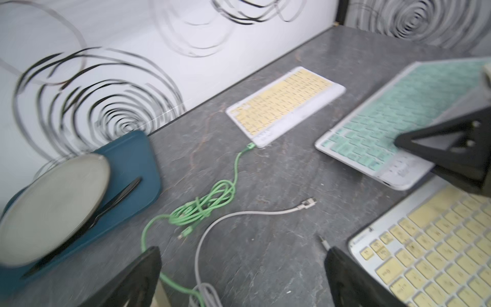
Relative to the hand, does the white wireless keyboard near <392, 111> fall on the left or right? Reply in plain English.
The side of the gripper that the white wireless keyboard near <392, 111> is on is the right.
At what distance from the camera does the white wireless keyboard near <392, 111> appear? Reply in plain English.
The range from the camera to the white wireless keyboard near <392, 111> is 270 mm.
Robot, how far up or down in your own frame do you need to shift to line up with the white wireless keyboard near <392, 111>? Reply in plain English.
In the end effector frame, the vertical misalignment between the approach axis and the white wireless keyboard near <392, 111> is 24 mm up.
